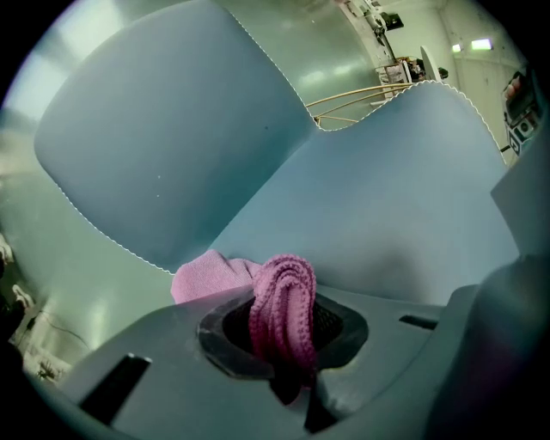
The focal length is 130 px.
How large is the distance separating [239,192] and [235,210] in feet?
0.091

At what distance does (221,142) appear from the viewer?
14.4cm

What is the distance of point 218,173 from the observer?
15.5 centimetres

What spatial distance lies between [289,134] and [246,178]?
99 mm

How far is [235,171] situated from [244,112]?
8.3 cm

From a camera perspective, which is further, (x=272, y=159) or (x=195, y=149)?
(x=272, y=159)

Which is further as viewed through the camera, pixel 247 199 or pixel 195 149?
pixel 247 199

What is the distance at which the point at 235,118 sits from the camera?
0.141 m

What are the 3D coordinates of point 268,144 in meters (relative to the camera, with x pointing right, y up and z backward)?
(-0.011, 0.107, -0.173)

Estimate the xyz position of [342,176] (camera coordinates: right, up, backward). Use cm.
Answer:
(7.6, 4.9, -13.6)

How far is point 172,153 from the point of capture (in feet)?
0.398

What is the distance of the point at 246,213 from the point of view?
0.178 meters

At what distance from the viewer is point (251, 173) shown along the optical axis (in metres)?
0.175

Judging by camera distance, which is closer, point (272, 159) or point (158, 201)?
point (158, 201)

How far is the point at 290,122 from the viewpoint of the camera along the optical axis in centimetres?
17.8

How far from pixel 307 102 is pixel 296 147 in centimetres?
80.8

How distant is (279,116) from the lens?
167mm

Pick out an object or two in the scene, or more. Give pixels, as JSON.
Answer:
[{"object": "pink cloth", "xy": [282, 302]}]
